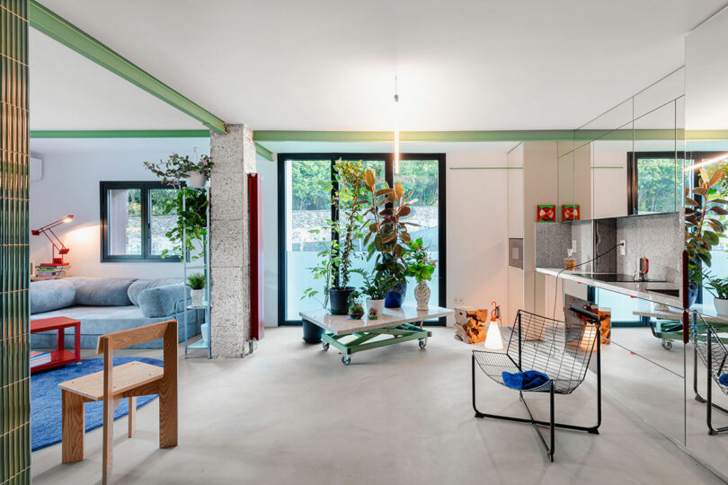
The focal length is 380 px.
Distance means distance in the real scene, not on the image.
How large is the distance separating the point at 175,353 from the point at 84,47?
6.69ft

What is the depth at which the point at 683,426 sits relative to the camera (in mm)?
2379

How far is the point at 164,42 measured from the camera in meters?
2.51

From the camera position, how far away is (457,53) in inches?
104

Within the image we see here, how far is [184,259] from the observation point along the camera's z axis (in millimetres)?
4113

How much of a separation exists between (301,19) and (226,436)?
273 centimetres

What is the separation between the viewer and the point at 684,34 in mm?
2385

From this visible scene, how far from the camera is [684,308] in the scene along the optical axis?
2316 mm

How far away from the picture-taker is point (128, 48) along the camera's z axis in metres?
2.59

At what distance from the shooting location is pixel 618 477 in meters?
2.12

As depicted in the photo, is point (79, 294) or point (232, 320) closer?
point (232, 320)

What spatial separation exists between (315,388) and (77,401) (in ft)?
5.76

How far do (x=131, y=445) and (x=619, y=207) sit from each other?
442 centimetres

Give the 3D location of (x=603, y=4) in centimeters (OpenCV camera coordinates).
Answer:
(132, -131, 208)

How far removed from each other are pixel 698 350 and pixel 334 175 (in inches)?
171

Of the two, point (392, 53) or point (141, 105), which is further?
point (141, 105)

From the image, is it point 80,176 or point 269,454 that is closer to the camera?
point 269,454

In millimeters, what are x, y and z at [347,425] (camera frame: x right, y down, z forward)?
(-121, 1326, 2744)

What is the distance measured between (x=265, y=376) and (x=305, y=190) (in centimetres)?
288

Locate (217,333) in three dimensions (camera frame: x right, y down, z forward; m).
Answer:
(-1.65, 1.03, 4.29)

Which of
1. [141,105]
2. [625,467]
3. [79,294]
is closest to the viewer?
[625,467]

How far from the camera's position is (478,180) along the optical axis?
5645mm

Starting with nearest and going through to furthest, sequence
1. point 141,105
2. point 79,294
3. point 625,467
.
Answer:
point 625,467, point 141,105, point 79,294
